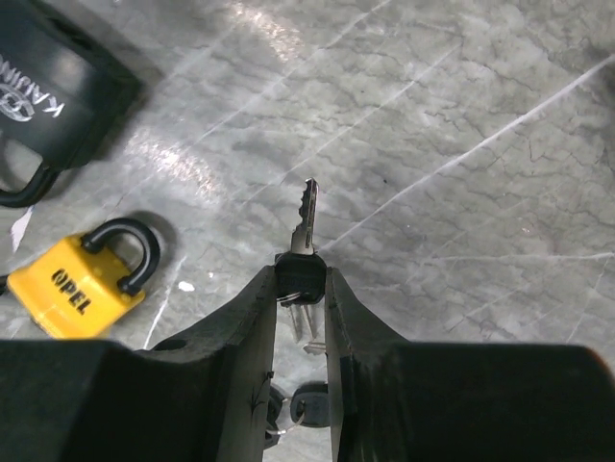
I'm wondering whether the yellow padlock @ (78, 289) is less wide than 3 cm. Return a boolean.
False
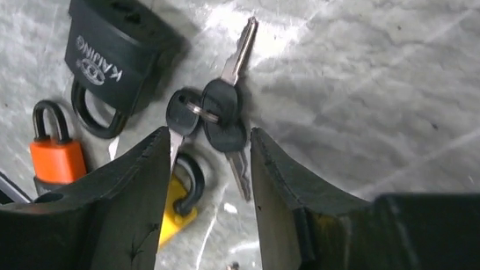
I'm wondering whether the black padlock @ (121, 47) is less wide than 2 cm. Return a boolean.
False
